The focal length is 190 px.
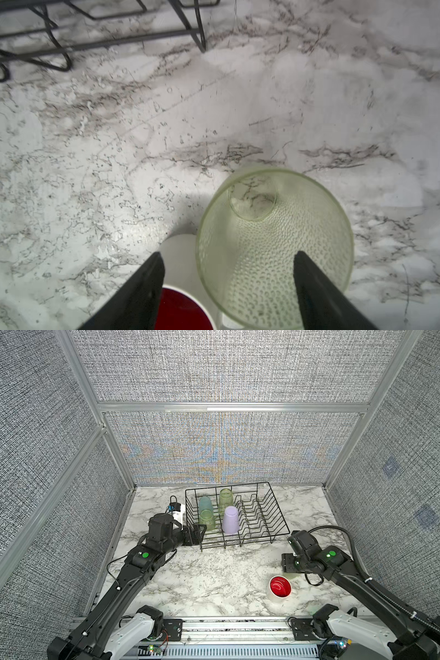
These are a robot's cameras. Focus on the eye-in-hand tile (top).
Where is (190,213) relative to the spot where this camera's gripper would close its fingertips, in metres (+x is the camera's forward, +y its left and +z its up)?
(0.117, 0.037, -0.003)

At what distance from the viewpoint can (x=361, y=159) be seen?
0.193 metres

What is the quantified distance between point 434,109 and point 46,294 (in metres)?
0.480

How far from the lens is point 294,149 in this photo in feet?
0.647

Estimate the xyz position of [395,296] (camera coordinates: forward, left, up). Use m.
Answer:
(0.203, -0.195, -0.137)

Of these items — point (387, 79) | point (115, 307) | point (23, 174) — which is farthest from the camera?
point (23, 174)

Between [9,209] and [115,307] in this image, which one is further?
[9,209]

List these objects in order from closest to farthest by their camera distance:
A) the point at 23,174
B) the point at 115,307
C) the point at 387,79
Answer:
1. the point at 115,307
2. the point at 387,79
3. the point at 23,174

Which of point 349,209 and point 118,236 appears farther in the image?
point 118,236

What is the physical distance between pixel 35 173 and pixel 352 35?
1.243ft

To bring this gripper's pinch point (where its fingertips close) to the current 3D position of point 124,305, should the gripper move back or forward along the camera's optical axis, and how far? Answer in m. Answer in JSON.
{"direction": "back", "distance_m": 0.031}

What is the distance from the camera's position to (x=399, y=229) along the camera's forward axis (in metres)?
0.196

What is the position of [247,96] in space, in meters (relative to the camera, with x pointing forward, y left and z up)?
(0.196, -0.029, 0.070)

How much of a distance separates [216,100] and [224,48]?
52 millimetres

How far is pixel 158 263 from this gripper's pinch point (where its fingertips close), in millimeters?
33

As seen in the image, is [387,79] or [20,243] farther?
[20,243]

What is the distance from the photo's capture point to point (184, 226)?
215mm

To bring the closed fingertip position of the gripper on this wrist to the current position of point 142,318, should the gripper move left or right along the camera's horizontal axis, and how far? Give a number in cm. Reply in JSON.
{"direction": "left", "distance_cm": 3.4}

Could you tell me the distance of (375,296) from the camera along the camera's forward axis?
0.205m

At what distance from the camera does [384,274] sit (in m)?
0.202

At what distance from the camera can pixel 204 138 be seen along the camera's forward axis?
20.4cm

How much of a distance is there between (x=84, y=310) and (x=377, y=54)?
42.6cm

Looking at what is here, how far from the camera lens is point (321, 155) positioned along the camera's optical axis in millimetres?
196

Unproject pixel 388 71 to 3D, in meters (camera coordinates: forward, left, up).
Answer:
(0.183, -0.176, 0.092)

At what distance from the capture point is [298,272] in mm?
89

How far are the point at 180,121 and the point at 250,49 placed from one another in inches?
4.13

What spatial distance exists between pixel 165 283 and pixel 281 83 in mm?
200
